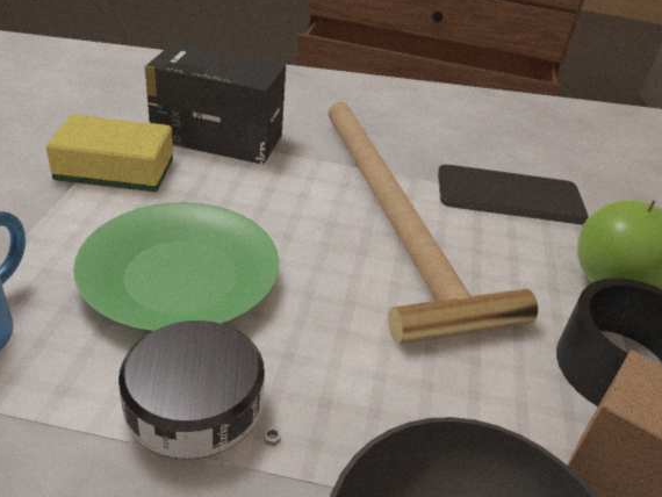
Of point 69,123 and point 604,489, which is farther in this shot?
point 69,123

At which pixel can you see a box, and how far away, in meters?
(217, 101), 0.602 meters

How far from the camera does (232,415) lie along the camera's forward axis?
0.365 meters

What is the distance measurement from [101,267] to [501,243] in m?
0.334

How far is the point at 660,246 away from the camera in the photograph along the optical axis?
1.579ft

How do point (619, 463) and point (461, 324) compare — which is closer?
point (619, 463)

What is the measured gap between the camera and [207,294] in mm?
479

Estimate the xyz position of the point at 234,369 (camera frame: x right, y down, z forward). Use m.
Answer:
(-0.058, 0.072, 0.387)

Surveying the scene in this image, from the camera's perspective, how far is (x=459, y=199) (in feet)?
1.991

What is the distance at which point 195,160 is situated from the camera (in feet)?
2.056

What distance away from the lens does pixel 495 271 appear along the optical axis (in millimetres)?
541

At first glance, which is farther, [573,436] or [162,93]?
[162,93]

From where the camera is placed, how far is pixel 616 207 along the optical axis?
0.508m

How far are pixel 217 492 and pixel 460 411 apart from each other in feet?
0.534

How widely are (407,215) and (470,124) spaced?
0.253 meters

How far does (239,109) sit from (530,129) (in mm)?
354

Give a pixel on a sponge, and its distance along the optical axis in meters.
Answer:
[110,152], 0.557 meters

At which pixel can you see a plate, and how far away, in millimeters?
(175,265), 501 millimeters

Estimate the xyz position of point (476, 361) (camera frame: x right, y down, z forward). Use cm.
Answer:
(10.4, 8.1, 45.9)

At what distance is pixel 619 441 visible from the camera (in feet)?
1.105
